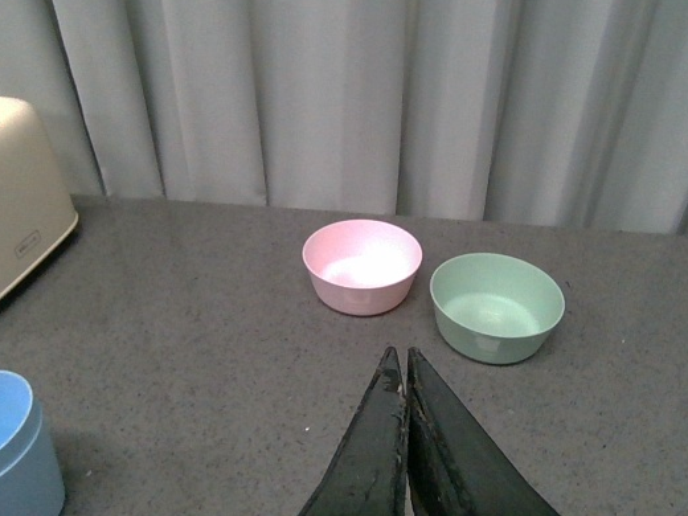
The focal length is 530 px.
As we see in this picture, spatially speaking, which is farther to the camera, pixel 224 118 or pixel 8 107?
pixel 224 118

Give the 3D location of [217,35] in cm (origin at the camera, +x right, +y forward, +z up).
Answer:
(-13.8, 56.5, 24.3)

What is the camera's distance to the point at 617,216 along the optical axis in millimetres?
685

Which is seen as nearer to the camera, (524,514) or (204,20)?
(524,514)

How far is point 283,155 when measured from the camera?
0.663m

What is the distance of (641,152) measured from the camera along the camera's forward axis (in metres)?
0.632

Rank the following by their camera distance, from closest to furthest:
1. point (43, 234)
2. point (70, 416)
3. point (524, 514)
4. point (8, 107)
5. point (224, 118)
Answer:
1. point (524, 514)
2. point (70, 416)
3. point (8, 107)
4. point (43, 234)
5. point (224, 118)

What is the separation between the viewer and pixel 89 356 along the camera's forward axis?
476 millimetres

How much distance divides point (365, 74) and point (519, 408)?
1.224ft

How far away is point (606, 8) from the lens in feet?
1.707

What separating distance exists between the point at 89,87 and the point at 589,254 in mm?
614

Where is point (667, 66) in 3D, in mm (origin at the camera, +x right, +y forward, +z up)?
(358, 572, 212)

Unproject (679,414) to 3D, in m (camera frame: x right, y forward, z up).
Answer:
(0.267, 0.419, -0.125)

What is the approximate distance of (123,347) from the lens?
484mm

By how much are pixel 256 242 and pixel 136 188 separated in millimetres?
210

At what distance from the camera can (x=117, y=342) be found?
490 mm

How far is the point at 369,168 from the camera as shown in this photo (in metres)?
0.645

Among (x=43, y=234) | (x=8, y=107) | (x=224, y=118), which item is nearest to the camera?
(x=8, y=107)

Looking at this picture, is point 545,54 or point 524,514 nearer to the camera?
point 524,514

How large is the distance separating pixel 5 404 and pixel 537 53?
59.1cm

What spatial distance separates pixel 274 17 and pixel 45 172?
30.3 cm

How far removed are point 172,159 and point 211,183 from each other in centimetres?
5.9

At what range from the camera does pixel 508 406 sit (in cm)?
42.5
